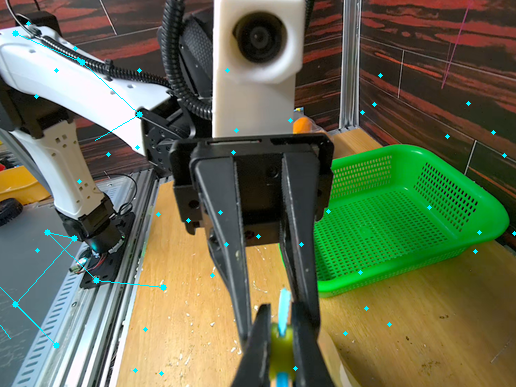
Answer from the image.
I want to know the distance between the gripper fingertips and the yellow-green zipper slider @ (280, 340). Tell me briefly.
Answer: Approximately 0.016 meters.
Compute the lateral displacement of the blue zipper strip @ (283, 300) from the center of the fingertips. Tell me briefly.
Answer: From here, 0.003 meters right.
